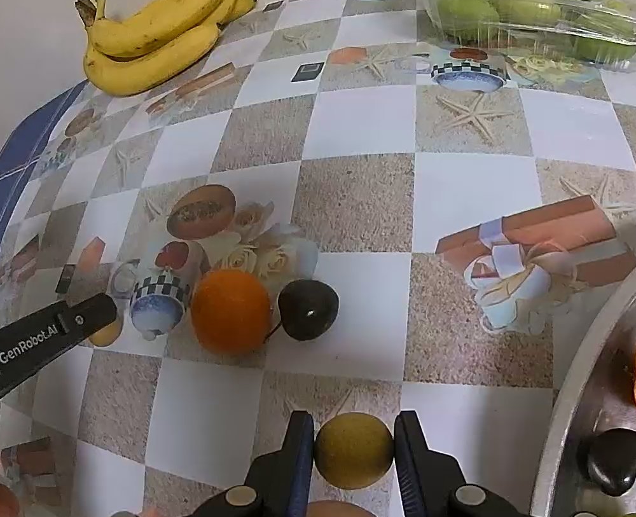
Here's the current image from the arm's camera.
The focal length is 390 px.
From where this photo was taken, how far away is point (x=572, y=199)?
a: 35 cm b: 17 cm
b
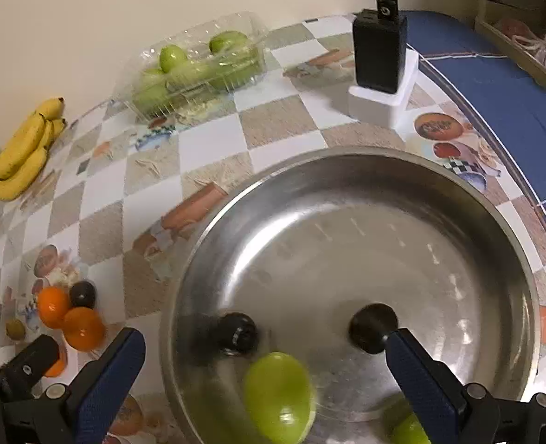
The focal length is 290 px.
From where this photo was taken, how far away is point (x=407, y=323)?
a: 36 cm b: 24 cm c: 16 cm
c
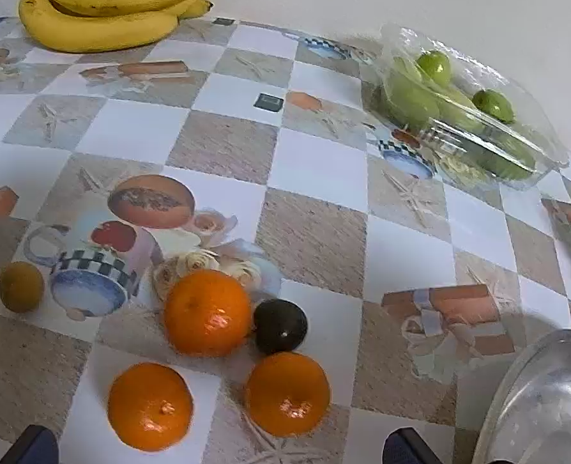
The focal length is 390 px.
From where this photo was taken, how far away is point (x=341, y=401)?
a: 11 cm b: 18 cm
b
